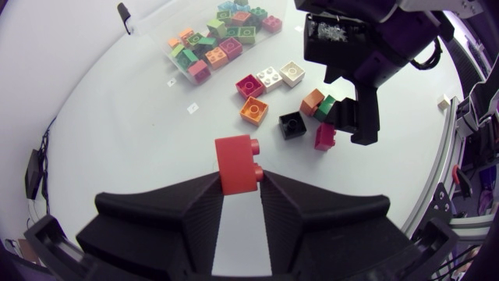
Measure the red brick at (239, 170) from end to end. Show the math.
True size ≈ 3.1 cm
Endpoints: (235, 136), (243, 192)
Size in the image = √((243 − 235)² + (192 − 136)²) = 57 px
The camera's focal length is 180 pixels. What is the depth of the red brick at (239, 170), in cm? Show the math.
Depth = focal length × true size / size in the image = 180 × 3.1 / 57 = 9.8 cm
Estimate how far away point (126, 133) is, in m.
0.30
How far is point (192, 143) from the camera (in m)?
0.28
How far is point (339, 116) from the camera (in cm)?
16.2
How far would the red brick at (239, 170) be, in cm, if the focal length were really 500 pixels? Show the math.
Depth = focal length × true size / size in the image = 500 × 3.1 / 57 = 27.2 cm
